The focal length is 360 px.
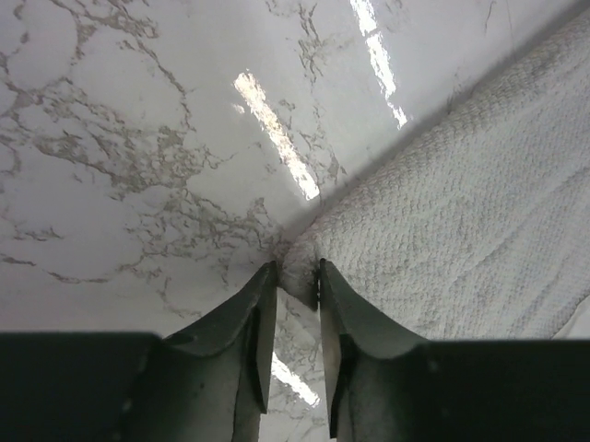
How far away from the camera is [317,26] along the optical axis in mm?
127

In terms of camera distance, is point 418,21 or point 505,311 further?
point 505,311

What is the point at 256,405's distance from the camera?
3.50 inches

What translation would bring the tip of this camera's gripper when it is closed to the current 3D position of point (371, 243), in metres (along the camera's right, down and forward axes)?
(0.034, -0.009, 0.017)

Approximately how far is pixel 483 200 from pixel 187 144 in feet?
0.506

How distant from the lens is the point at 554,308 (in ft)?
0.899

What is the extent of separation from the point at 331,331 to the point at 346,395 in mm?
30

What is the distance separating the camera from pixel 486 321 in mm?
235

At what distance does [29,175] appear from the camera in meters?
0.104

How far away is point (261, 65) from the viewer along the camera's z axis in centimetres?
12.3

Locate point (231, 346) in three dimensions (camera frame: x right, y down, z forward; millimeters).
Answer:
(-12, 22, 65)

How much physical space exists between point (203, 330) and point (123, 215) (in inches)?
2.44

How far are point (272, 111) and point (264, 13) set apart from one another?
3.2 centimetres

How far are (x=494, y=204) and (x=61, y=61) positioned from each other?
0.202m

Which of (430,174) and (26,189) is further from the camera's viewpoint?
(430,174)

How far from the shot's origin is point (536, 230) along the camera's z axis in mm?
226

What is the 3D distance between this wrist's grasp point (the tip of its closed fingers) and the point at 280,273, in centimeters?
1.1

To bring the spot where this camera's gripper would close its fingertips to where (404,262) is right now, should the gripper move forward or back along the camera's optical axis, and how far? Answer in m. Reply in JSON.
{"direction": "forward", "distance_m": 0.030}

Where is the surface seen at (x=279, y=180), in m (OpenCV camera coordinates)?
(-0.008, -0.017, 0.142)

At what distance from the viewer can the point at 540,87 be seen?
0.571 ft

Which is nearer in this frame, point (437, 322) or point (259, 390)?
point (259, 390)

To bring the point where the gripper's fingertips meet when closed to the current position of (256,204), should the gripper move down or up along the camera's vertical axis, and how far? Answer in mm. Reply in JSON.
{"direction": "up", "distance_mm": 25}

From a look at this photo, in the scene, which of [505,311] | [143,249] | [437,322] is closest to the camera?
[143,249]

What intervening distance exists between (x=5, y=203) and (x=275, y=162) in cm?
8.5

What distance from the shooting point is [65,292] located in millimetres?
120

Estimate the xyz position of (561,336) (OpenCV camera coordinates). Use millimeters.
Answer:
(214, 93, 292)

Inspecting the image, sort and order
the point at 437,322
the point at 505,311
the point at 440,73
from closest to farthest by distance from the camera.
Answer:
the point at 440,73, the point at 437,322, the point at 505,311
